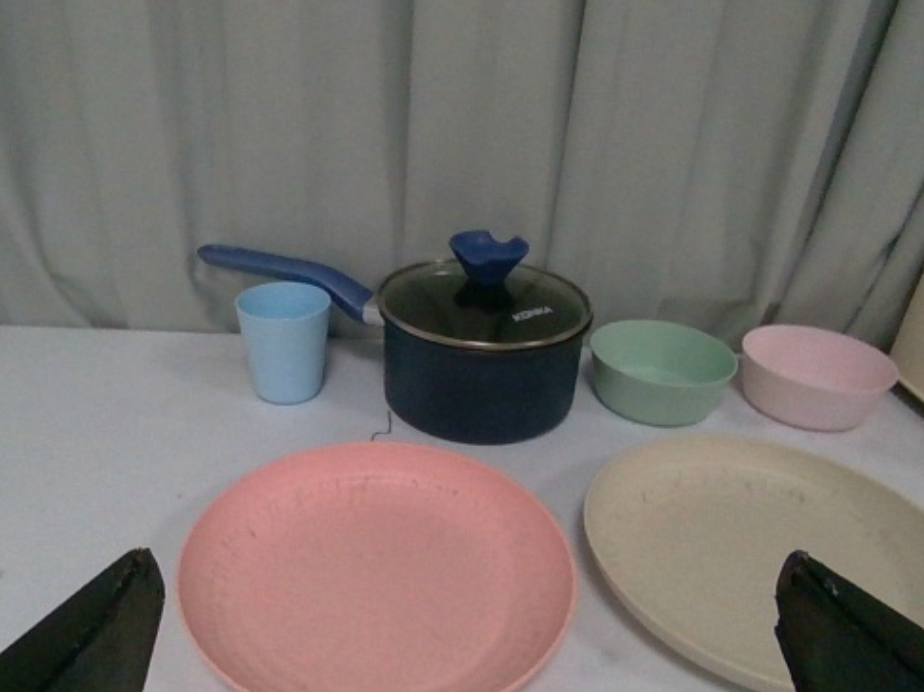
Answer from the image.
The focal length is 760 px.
> Does the green bowl surpass 5 cm in width?
A. No B. Yes
B
> From the camera's point of view, is the beige plate at <695, 518> or the green bowl farther away?
A. the green bowl B. the beige plate
A
> Looking at this photo, what's the depth of the pink plate at <374, 586>?
A. 13 cm B. 25 cm C. 46 cm
C
